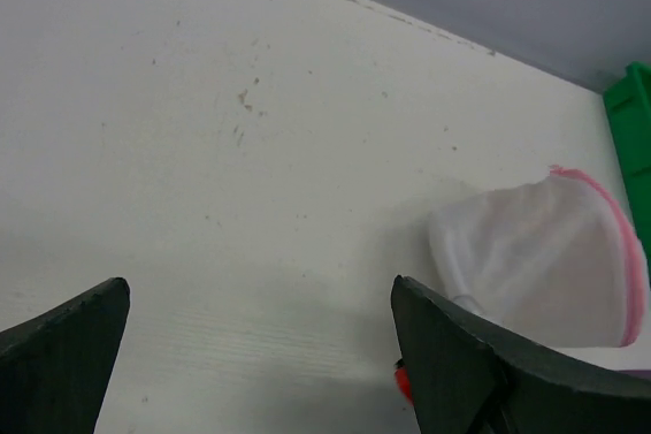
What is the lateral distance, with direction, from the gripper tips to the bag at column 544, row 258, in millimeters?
right: 229 millimeters

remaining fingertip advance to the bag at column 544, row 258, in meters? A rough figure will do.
approx. 0.14 meters

